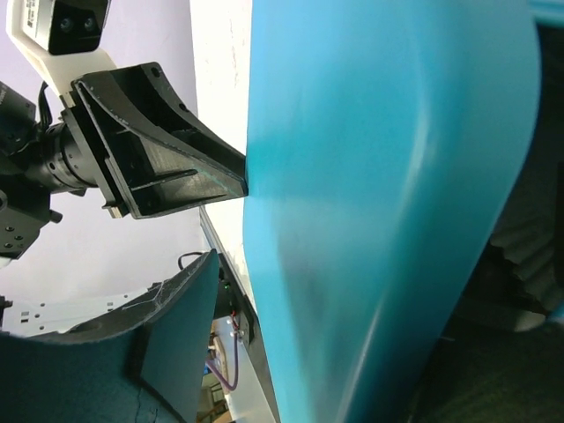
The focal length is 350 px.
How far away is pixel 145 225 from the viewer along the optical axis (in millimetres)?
850

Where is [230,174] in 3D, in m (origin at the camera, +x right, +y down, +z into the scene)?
(-0.032, -0.024, 0.225)

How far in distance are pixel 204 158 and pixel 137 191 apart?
5.6 cm

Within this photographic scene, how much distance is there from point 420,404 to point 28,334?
1.774 feet

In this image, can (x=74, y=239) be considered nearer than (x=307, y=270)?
No

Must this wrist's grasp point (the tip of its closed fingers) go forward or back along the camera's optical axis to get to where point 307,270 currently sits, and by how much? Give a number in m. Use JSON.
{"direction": "back", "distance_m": 0.043}

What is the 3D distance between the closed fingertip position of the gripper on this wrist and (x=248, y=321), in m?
0.43

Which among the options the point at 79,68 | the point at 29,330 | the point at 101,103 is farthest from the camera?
the point at 29,330

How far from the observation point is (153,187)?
0.813ft

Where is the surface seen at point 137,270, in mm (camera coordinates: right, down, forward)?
(-373, 154, 899)

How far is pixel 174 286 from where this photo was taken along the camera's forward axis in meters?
0.10

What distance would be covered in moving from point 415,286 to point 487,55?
37mm

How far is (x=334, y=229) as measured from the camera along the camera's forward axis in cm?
8.3

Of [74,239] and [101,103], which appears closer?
[101,103]

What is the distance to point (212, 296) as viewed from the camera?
0.14 metres

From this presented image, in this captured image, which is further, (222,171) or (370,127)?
(222,171)

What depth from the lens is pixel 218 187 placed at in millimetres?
231

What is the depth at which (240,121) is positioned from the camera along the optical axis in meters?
0.45

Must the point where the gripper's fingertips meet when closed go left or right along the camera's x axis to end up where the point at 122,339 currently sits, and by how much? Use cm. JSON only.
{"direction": "left", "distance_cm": 2.7}

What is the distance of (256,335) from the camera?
20.84 inches

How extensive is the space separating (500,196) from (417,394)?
4.1 cm

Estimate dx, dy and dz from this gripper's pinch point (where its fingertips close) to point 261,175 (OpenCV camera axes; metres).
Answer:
(-0.008, -0.040, 0.029)

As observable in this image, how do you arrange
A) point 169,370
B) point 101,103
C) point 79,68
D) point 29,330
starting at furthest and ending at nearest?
point 29,330 → point 79,68 → point 101,103 → point 169,370

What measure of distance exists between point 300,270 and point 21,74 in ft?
2.38

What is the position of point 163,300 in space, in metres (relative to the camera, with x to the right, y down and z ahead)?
(-0.032, 0.024, 0.093)

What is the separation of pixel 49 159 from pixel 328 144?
0.26 metres

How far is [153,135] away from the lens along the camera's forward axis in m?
0.22
